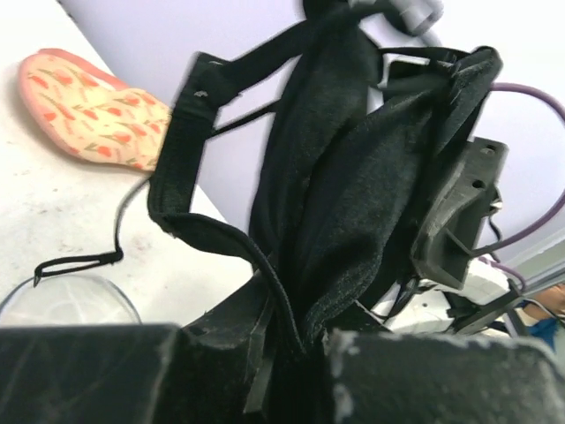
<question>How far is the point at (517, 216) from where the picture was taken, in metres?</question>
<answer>0.803 m.</answer>
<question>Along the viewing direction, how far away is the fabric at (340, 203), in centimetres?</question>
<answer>That's 10.6 cm.</answer>
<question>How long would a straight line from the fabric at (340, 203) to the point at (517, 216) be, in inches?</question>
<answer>It's about 34.0 in.</answer>
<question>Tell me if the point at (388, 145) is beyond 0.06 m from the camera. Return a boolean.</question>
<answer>true</answer>
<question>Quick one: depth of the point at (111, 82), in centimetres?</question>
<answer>Approximately 70.9 cm.</answer>
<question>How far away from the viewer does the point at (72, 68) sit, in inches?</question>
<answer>The depth is 23.6 in.</answer>
